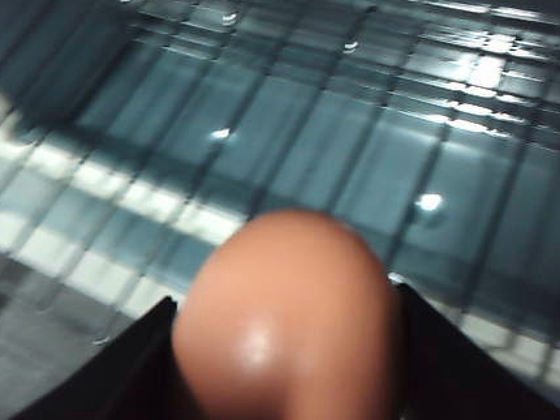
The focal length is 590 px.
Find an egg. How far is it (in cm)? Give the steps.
Pixel: (285, 338)
Opposite edges: (172, 344), (398, 347)
Size in pixels = sqrt((398 - 172)^2 + (347 - 344)^2) = 226 px
Real size: about 3.8 cm
Distance = focal length * real size / size in pixels = 590 * 3.8 / 226 = 9.9 cm
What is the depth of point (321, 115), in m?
0.273
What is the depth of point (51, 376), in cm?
25.1
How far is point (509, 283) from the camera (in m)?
0.216
